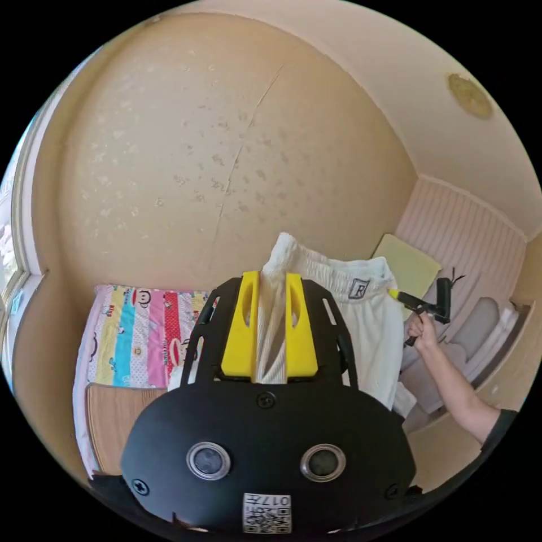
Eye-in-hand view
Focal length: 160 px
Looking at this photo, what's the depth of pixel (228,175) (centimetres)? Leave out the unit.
89.9
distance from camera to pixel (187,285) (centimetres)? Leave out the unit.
116.4
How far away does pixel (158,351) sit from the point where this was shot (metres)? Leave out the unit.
0.691
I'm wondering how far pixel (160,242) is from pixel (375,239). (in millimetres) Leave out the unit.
2401
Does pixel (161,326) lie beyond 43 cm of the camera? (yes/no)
yes
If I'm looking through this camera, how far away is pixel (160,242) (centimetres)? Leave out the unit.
91.3
